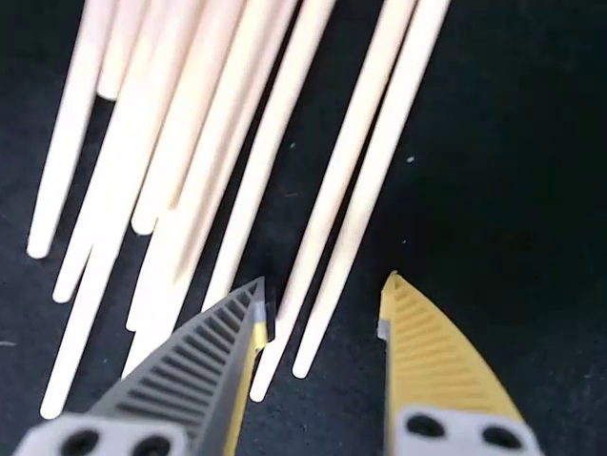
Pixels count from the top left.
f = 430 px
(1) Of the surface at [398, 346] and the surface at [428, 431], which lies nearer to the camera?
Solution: the surface at [428, 431]
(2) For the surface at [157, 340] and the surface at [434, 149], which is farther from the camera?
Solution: the surface at [157, 340]
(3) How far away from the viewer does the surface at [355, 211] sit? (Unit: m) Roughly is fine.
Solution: 0.11m
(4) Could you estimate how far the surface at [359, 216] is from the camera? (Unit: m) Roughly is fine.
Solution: 0.11m
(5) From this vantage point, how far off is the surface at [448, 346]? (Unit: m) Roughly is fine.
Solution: 0.09m
